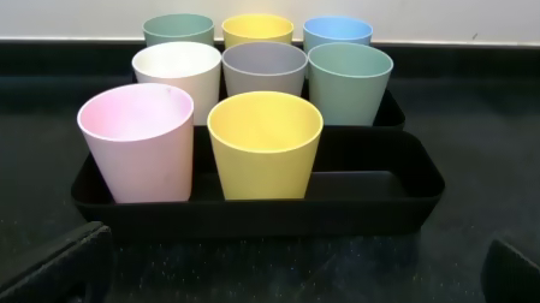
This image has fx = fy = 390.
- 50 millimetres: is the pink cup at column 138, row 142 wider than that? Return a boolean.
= true
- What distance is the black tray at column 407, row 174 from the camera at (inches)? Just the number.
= 13.1
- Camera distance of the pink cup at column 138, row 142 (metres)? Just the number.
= 0.237
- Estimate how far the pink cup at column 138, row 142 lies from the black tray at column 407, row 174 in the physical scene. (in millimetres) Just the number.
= 219
